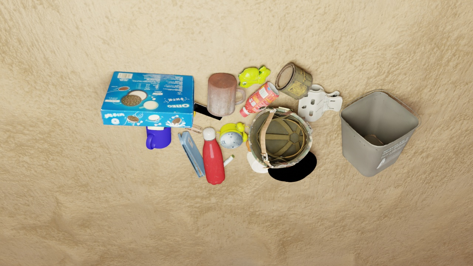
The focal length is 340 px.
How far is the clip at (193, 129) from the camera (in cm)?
117.2
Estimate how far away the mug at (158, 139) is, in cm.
111.6
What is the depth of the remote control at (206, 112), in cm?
111.3
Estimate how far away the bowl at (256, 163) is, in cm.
128.7
